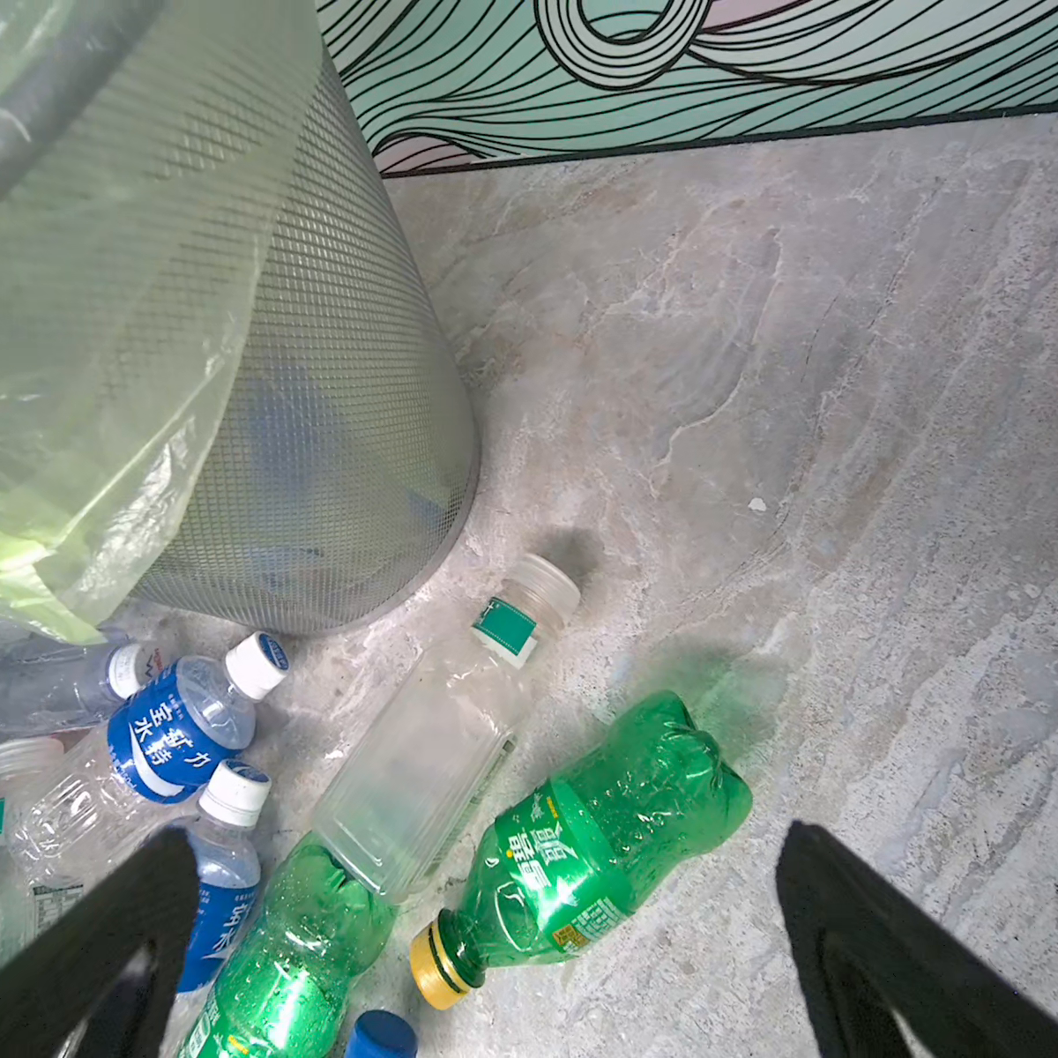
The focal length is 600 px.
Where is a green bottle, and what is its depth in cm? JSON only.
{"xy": [651, 802], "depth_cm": 24.5}
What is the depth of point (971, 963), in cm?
6.6
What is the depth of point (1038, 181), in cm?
34.5
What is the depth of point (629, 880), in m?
0.241
